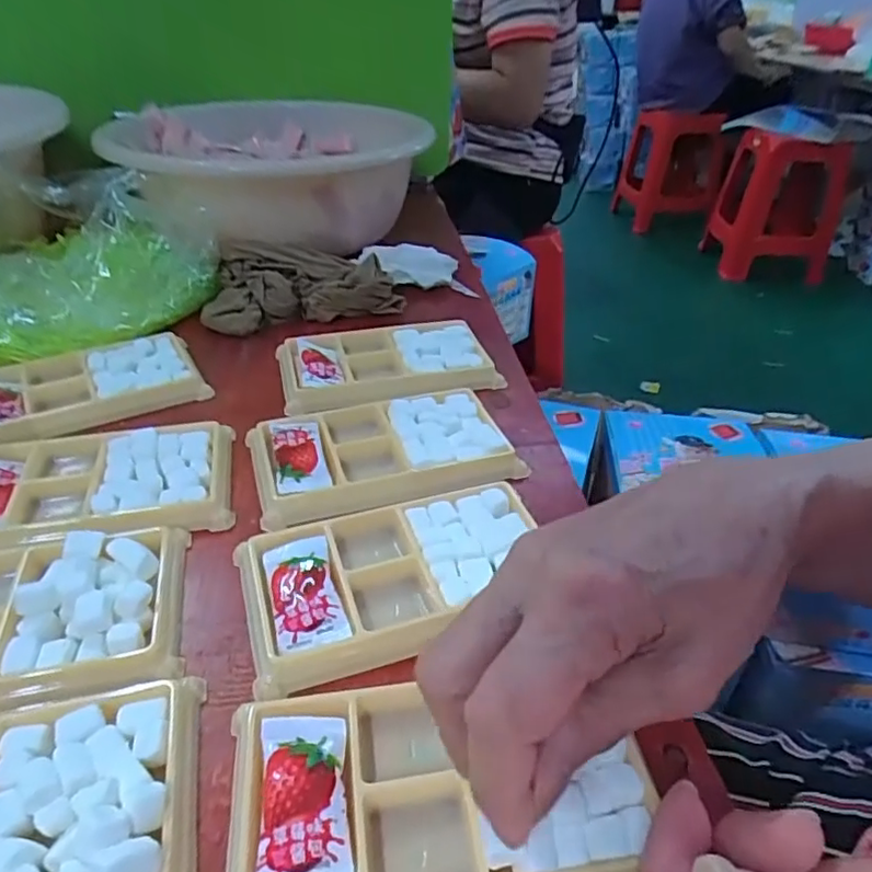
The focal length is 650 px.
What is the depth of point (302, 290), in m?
0.46
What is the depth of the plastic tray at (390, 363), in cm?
42.5
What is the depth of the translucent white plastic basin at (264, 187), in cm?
60.3
